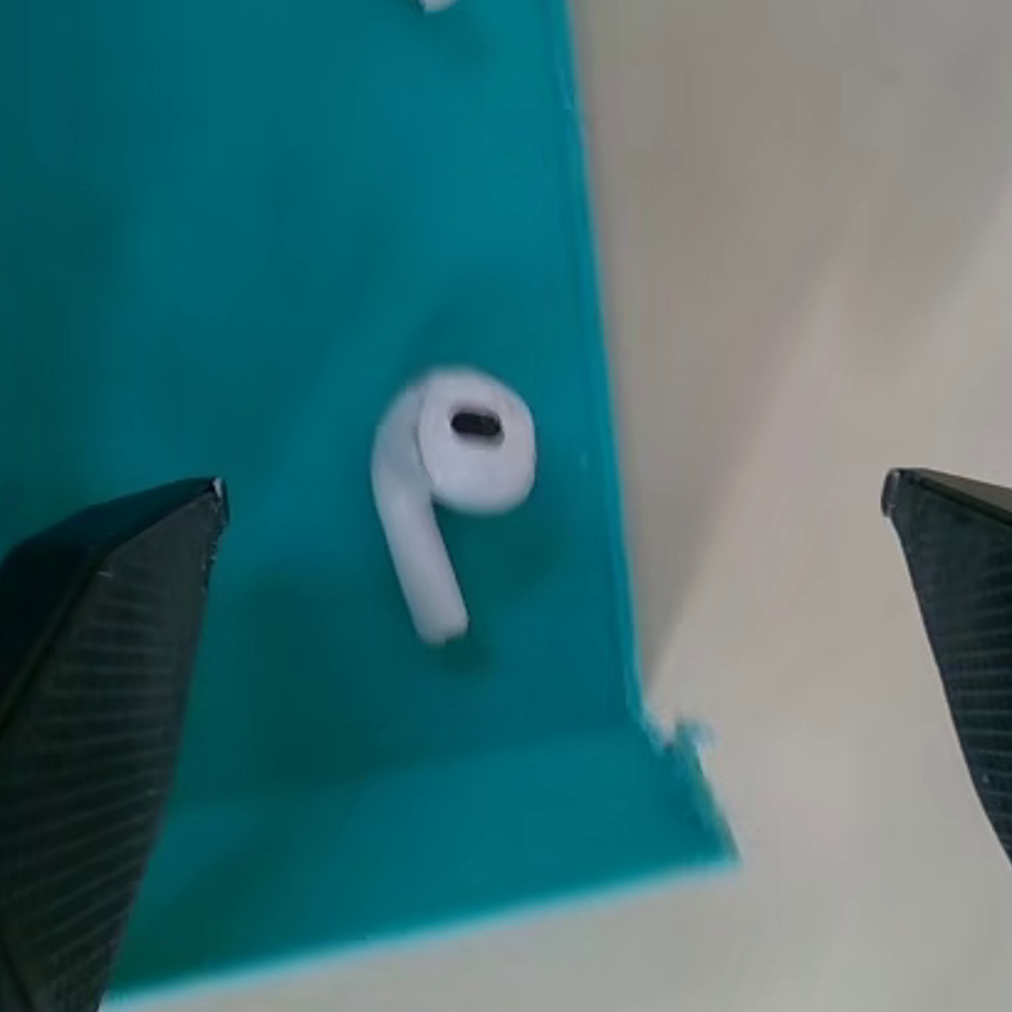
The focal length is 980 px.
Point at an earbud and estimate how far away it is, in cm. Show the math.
Position in the image: (456, 439)
Endpoints: (399, 580), (490, 380)
Span in the image = √((490 - 399)² + (580 - 380)²) = 220 px
True span ≈ 3.0 cm
Depth = focal length × true span / span in the image = 980 × 3.0 / 220 = 13.4 cm
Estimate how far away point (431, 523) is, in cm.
13.2
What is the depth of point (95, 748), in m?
0.070
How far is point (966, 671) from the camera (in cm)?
8.7
